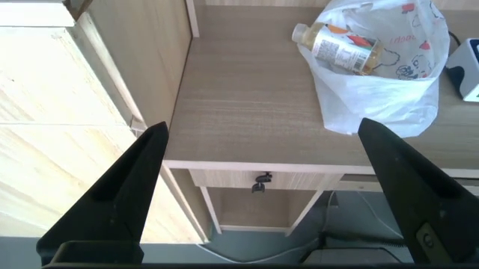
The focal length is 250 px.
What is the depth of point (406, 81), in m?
0.323
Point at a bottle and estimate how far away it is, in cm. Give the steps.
Pixel: (349, 51)
Endpoints: (293, 32), (379, 60)
Apparent size = sqrt((379 - 293)**2 + (60 - 32)**2) = 90 px
Physical size ~ 17.2 cm
Distance from the camera = focal length * physical size / apparent size = 250 * 17.2 / 90 = 47.8 cm
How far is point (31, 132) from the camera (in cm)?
31.6
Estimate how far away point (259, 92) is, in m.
0.472
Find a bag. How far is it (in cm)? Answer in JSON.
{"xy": [391, 96], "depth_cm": 33.4}
